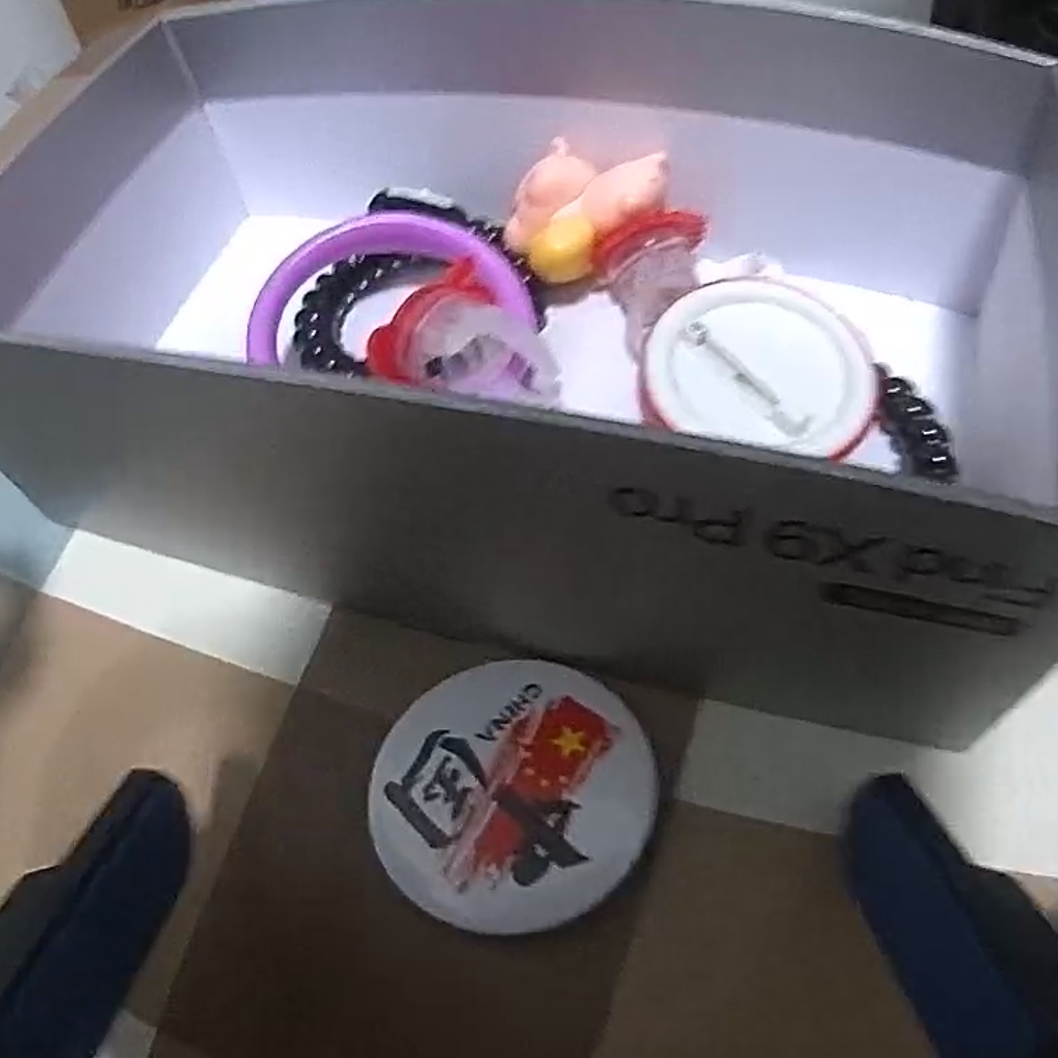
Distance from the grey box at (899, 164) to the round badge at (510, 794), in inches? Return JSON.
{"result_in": 5.0}

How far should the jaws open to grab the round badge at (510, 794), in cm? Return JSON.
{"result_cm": 4.2}

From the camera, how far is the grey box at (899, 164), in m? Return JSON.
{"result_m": 0.135}

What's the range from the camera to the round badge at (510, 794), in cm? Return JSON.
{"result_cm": 11.9}

